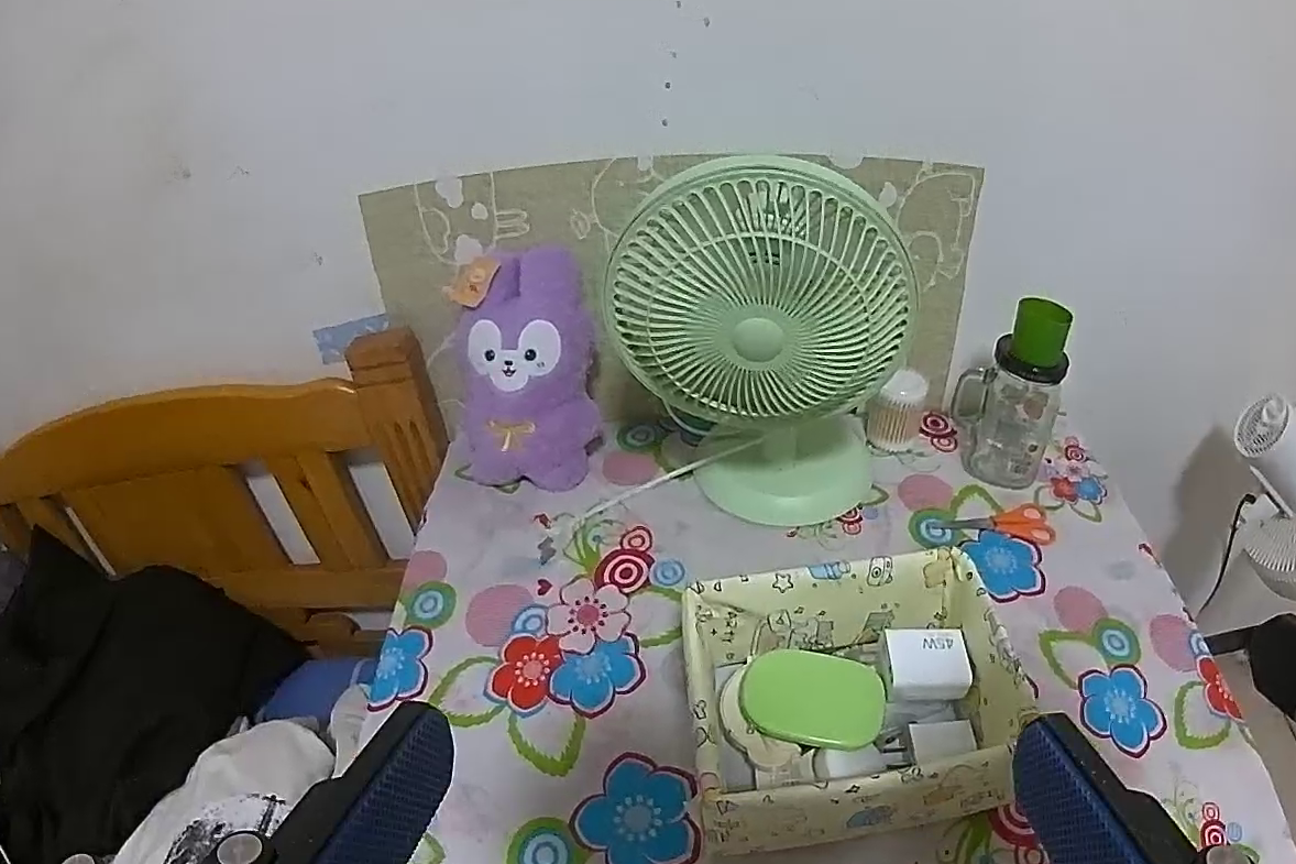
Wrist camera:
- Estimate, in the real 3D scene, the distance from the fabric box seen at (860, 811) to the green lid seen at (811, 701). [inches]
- Somewhere around 3.2 inches.
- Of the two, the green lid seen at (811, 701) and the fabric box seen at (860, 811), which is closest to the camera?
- Looks like the fabric box.
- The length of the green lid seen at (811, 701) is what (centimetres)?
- Best guess, 9.6 centimetres.
